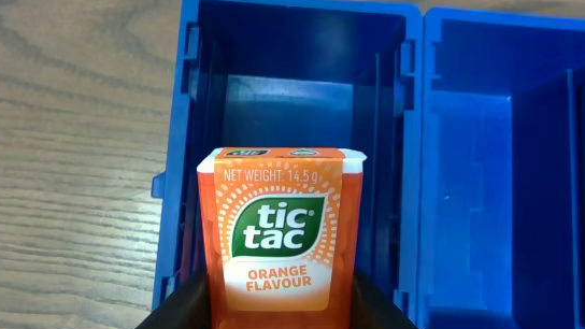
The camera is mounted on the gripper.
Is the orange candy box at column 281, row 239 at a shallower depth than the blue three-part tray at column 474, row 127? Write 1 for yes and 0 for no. 1
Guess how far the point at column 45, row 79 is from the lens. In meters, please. ~0.213 m
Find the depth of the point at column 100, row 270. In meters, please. ~0.203 m
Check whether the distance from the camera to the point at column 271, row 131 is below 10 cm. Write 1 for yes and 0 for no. 0
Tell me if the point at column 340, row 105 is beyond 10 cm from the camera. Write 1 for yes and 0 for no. 1
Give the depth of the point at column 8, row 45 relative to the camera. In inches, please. ~8.4 in
